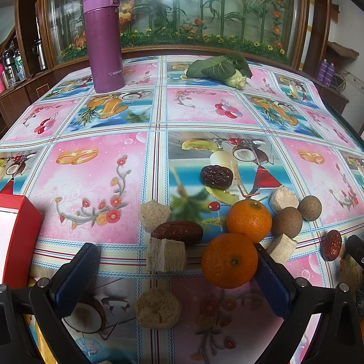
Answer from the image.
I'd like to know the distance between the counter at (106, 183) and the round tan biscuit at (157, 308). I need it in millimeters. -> 111 millimeters
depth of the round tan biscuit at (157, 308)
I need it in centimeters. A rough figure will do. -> 8 centimeters
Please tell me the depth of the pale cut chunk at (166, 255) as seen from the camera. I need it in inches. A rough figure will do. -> 4 inches
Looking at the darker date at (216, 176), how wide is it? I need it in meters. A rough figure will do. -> 0.03 meters
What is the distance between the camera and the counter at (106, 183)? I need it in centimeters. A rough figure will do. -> 15 centimeters
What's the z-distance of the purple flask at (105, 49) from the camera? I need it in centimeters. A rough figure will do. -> 21 centimeters
